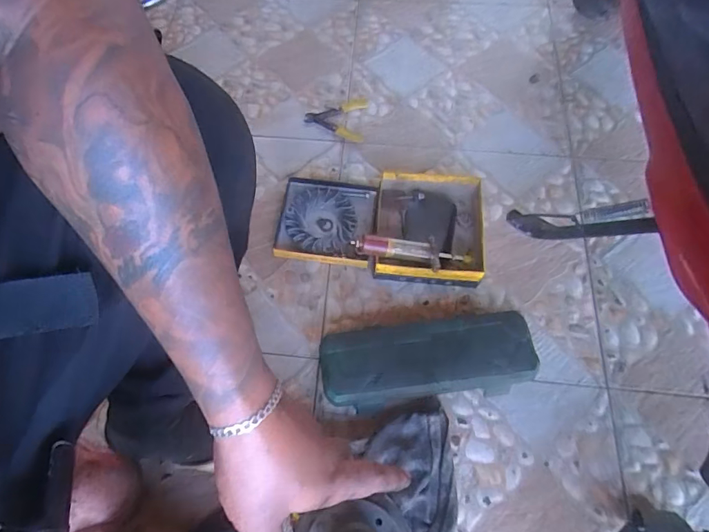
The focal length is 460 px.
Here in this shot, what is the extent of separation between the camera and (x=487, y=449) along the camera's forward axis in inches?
24.69

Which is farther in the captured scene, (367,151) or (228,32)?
(228,32)

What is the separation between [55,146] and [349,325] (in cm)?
52.8

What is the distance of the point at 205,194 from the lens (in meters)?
0.243

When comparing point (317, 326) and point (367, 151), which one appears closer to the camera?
point (317, 326)

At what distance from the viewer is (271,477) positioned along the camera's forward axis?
0.827 ft

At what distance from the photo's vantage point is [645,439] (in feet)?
2.101

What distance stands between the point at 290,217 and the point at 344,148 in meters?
0.175

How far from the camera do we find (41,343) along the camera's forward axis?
10.09 inches

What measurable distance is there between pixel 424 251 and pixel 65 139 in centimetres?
52.9

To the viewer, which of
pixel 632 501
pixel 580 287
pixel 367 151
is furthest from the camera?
pixel 367 151

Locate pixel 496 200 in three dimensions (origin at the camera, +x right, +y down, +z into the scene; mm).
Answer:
(233, -110, 792)

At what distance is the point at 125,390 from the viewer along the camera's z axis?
0.438 m

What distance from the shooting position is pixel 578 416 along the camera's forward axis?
2.129 feet

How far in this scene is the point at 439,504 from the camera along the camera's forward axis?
58.4 cm

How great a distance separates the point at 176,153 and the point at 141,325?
20.2cm

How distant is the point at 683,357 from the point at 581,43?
2.046 ft

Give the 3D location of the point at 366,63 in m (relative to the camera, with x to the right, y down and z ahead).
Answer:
(0.021, -0.393, 0.905)

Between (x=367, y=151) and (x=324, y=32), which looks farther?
(x=324, y=32)

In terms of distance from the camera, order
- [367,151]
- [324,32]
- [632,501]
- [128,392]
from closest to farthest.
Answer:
[128,392] < [632,501] < [367,151] < [324,32]

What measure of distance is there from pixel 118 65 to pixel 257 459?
0.210 metres

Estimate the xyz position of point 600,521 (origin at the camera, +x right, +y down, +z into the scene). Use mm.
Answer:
(300, 314, 595)

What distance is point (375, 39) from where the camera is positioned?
3.059 feet
